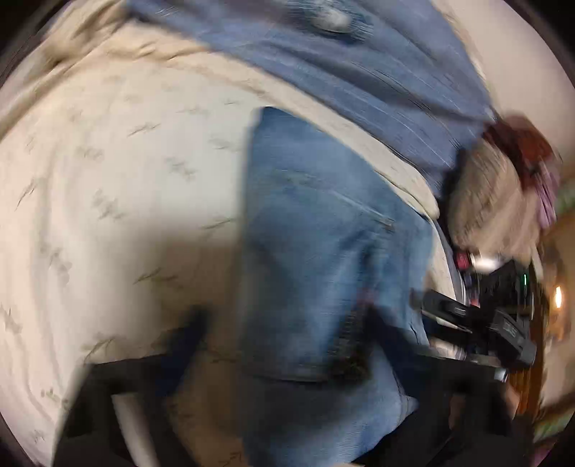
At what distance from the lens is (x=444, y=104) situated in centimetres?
33.2

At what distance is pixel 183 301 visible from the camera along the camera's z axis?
0.098 meters

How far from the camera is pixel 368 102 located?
1.067 feet

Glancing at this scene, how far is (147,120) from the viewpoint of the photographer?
12.1 cm

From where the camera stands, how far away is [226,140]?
0.512 ft

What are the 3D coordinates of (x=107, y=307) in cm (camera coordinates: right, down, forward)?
(-8.2, 2.8, 7.4)

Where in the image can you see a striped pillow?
(492, 201)

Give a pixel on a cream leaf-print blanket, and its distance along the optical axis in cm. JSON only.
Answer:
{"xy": [108, 187], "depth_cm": 9.1}

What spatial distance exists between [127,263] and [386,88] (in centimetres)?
46.4

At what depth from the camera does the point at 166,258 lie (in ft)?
0.331

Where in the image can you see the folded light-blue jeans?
(316, 259)

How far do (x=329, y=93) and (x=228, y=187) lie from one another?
0.922 feet

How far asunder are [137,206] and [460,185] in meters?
0.681

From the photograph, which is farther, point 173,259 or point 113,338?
point 173,259

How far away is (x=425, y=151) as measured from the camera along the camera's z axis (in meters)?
0.422

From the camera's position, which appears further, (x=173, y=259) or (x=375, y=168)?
(x=375, y=168)

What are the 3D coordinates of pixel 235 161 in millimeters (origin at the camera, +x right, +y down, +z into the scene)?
(-38, -64, 152)

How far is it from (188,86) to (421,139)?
1.584 feet

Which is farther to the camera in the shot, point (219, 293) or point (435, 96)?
point (435, 96)

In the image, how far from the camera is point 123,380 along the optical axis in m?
0.055
